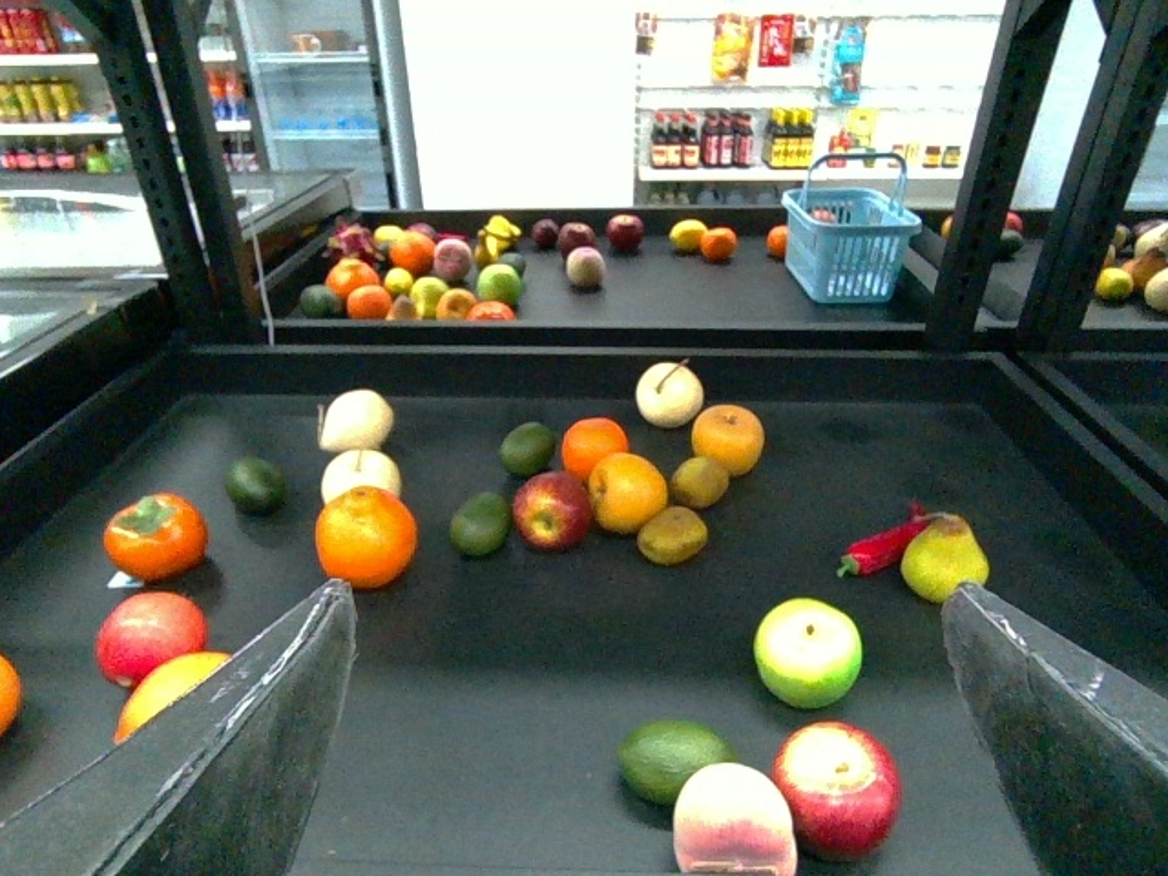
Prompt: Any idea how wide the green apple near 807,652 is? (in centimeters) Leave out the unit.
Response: 8.2

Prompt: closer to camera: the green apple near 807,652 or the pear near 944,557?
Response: green apple

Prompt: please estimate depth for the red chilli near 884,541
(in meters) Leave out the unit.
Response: 0.725

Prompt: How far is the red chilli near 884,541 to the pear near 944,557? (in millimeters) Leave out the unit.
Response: 73

